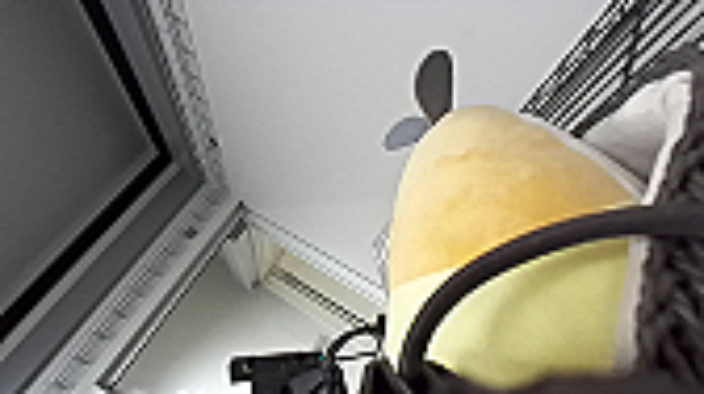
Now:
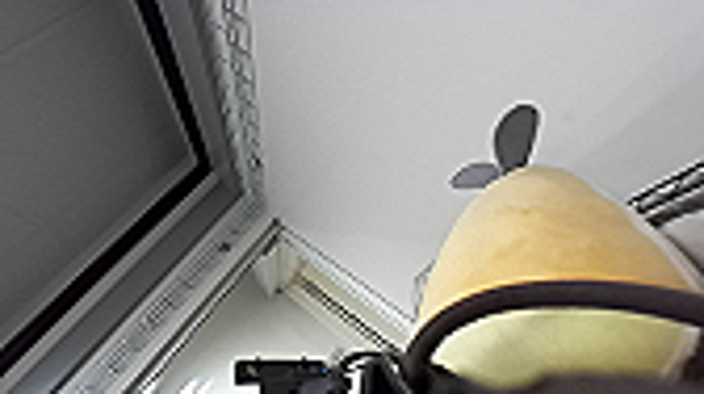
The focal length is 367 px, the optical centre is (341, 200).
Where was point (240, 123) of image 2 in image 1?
[190, 101]
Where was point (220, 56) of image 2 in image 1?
[157, 26]
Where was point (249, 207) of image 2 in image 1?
[212, 193]
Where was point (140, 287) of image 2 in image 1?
[107, 277]
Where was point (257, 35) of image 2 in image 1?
[190, 2]
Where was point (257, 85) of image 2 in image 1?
[198, 55]
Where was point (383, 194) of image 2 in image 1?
[329, 152]
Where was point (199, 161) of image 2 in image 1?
[158, 152]
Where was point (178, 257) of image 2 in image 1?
[144, 245]
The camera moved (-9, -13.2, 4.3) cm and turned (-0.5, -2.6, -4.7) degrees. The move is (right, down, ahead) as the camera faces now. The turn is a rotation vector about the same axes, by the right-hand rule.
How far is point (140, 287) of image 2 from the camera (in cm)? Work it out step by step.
In image 1: (107, 277)
Lens distortion: small
Corrected for the turn = (107, 277) rotated by (0.5, 2.6, 4.7) degrees = (125, 253)
Parallax in y = 253 − 287 = -34 px
Pixels from centre = 253 − 200 = 53 px
Depth = (focal length × move down − pixels from centre × move ahead) / parallax = (367 × (-13.2) − 53 × 4.3) / (-34) = (-4844.4 − 227.9) / (-34) = -5072.3 / (-34) = 149.2 cm
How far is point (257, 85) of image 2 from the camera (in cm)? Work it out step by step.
In image 1: (198, 55)
Lens distortion: small
Corrected for the turn = (198, 55) rotated by (0.5, 2.6, 4.7) degrees = (229, 43)
Parallax in y = 43 − 85 = -42 px
Pixels from centre = 43 − 200 = -157 px
Depth = (focal length × move down − pixels from centre × move ahead) / parallax = (367 × (-13.2) − (-157) × 4.3) / (-42) = (-4844.4 − (-675.1)) / (-42) = -4169.3 / (-42) = 99.3 cm
